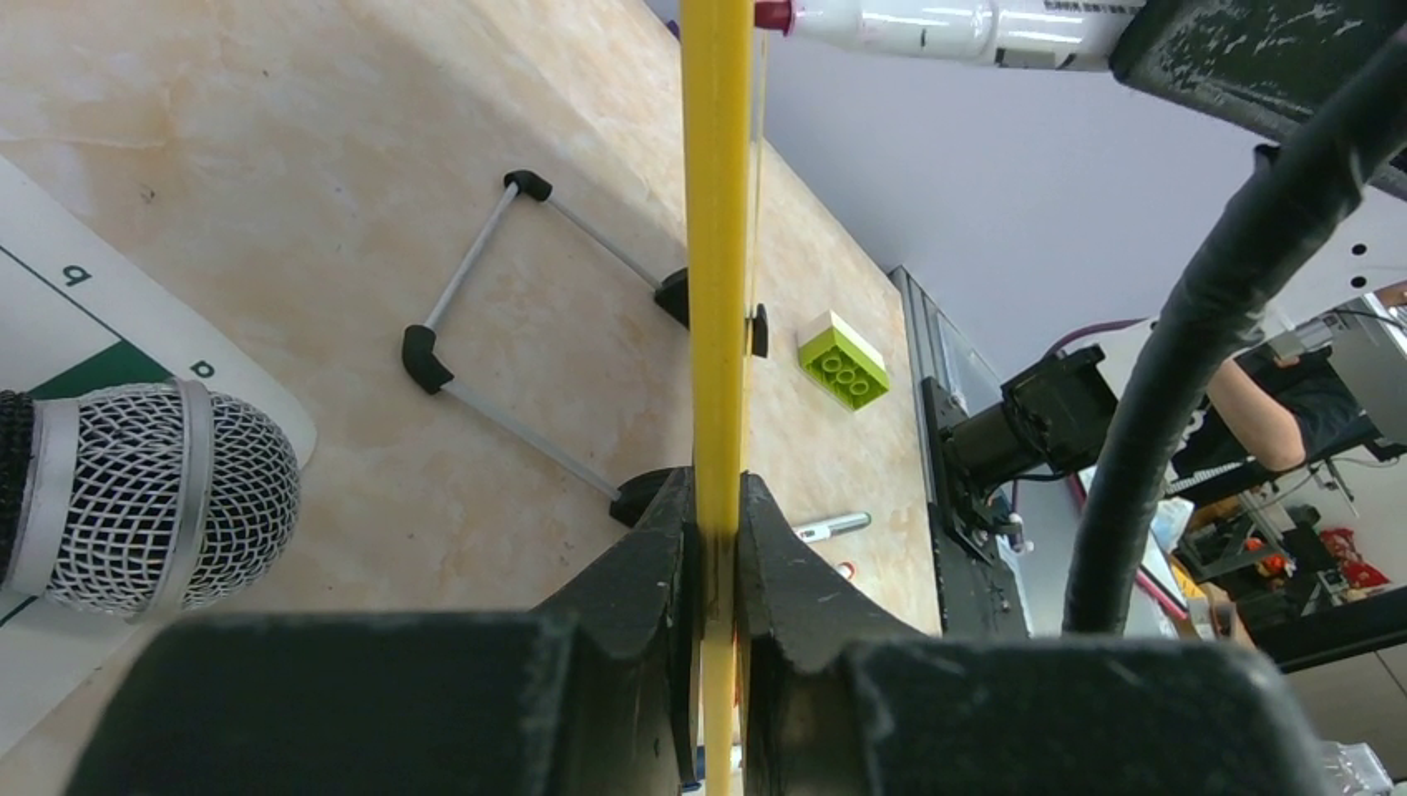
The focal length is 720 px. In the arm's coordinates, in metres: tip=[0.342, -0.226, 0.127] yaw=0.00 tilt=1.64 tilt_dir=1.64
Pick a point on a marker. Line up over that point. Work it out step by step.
Marker: pixel (1017, 33)
Spot straight below the gripper: (450, 671)
Offset right in the picture ≈ -0.025 m (measured in the arm's xy plane; from this camera angle, the point appears right of the landing spot)
Offset up in the picture ≈ 0.014 m
Picture right, in the arm's axes = (cos(yaw), sin(yaw)) = (cos(0.00), sin(0.00)) = (1.000, 0.000)
Picture up, in the arm's axes = (-sin(yaw), cos(yaw)) = (0.000, 1.000)
Move = offset right × picture right + offset up × picture up = -0.025 × (1.000, 0.000) + 0.014 × (0.000, 1.000) = (-0.025, 0.014) m
Target = tip + move = (0.342, -0.226) + (-0.025, 0.014) = (0.317, -0.212) m
Length of the move = √((-0.025)² + 0.014²) = 0.029 m
Lined up before the move (within 0.02 m)? 0.029 ≥ 0.02, so no
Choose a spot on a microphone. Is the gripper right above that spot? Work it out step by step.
Microphone: pixel (148, 468)
Spot straight below the gripper: (450, 671)
Offset right in the picture ≈ -0.089 m
Offset up in the picture ≈ -0.007 m (measured in the arm's xy plane; from this camera angle, the point appears above the landing spot)
Picture right, in the arm's axes = (cos(yaw), sin(yaw)) = (cos(0.00), sin(0.00)) = (1.000, 0.000)
Picture up, in the arm's axes = (-sin(yaw), cos(yaw)) = (0.000, 1.000)
Move = offset right × picture right + offset up × picture up = -0.089 × (1.000, 0.000) + (-0.007) × (0.000, 1.000) = (-0.089, -0.007) m
Target = tip + move = (0.342, -0.226) + (-0.089, -0.007) = (0.253, -0.233) m
Length of the move = √((-0.089)² + (-0.007)²) = 0.089 m
Lined up (within 0.02 m)? 0.089 ≥ 0.02, so no
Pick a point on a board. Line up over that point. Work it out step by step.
Board: pixel (100, 332)
Spot straight below the gripper: (450, 671)
Offset right in the picture ≈ -0.119 m
Offset up in the picture ≈ 0.051 m
Picture right, in the arm's axes = (cos(yaw), sin(yaw)) = (cos(0.00), sin(0.00)) = (1.000, 0.000)
Picture up, in the arm's axes = (-sin(yaw), cos(yaw)) = (0.000, 1.000)
Move = offset right × picture right + offset up × picture up = -0.119 × (1.000, 0.000) + 0.051 × (0.000, 1.000) = (-0.119, 0.051) m
Target = tip + move = (0.342, -0.226) + (-0.119, 0.051) = (0.223, -0.175) m
Length of the move = √((-0.119)² + 0.051²) = 0.129 m
Lined up before the move (within 0.02 m)? 0.129 ≥ 0.02, so no
